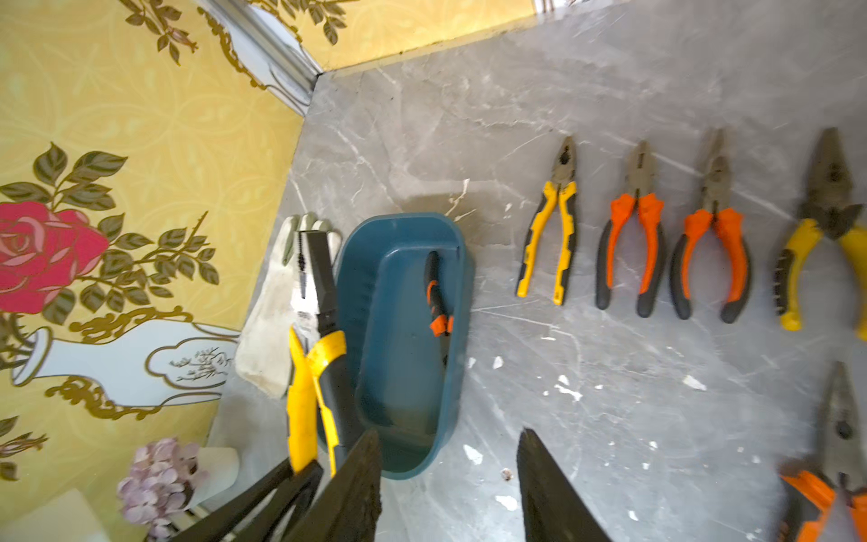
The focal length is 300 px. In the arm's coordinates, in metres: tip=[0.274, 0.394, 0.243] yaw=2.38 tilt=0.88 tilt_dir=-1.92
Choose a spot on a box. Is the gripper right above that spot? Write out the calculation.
Box: at (398, 334)
Going straight down, the gripper lands at: (550, 403)
Offset right in the image ≈ -0.173 m
Offset up in the image ≈ 0.068 m
Image right, in the arm's axes = (cos(yaw), sin(yaw)) = (cos(2.38), sin(2.38)) = (-0.724, 0.690)
Image up, in the arm's axes = (-sin(yaw), cos(yaw)) = (-0.690, -0.724)
Move = offset right × image right + offset up × image up = -0.173 × (-0.724, 0.690) + 0.068 × (-0.690, -0.724) = (0.078, -0.169) m
New position = tip + move = (0.274, 0.394) + (0.078, -0.169) = (0.352, 0.225) m
Length of the move = √(0.078² + (-0.169)²) = 0.186 m
Lined up (within 0.02 m)? 0.186 ≥ 0.02, so no
